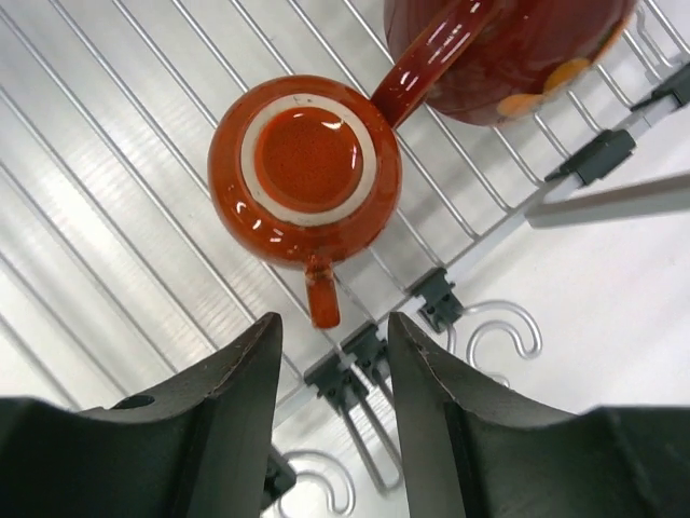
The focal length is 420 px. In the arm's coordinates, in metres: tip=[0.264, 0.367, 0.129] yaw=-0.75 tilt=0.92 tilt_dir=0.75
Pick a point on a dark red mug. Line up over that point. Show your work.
Dark red mug: at (487, 59)
Where the gripper would land: (327, 313)
Error right in the image: about 0.064 m
Error up in the image: about 0.105 m
Image right, in the arm's axes = (cos(yaw), sin(yaw)) = (cos(-0.75), sin(-0.75)) = (0.732, -0.682)
Image up, in the arm's axes = (-sin(yaw), cos(yaw)) = (0.682, 0.732)
Move = error right * image right + error up * image up = 0.064 * (0.732, -0.682) + 0.105 * (0.682, 0.732) = (0.118, 0.033) m
Target = tip + move = (0.264, 0.367) + (0.118, 0.033) = (0.382, 0.400) m
Distance to move = sqrt(0.118^2 + 0.033^2) = 0.123 m
Lined up already (within 0.02 m)? 0.123 >= 0.02, so no
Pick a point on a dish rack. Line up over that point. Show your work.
Dish rack: at (127, 283)
Where the gripper would land: (327, 313)
Error right in the image: about -0.113 m
Error up in the image: about 0.011 m
Image right, in the arm's axes = (cos(yaw), sin(yaw)) = (cos(-0.75), sin(-0.75)) = (0.732, -0.682)
Image up, in the arm's axes = (-sin(yaw), cos(yaw)) = (0.682, 0.732)
Move = error right * image right + error up * image up = -0.113 * (0.732, -0.682) + 0.011 * (0.682, 0.732) = (-0.075, 0.085) m
Target = tip + move = (0.264, 0.367) + (-0.075, 0.085) = (0.189, 0.452) m
Distance to move = sqrt((-0.075)^2 + 0.085^2) = 0.113 m
Lined up already (within 0.02 m)? 0.113 >= 0.02, so no
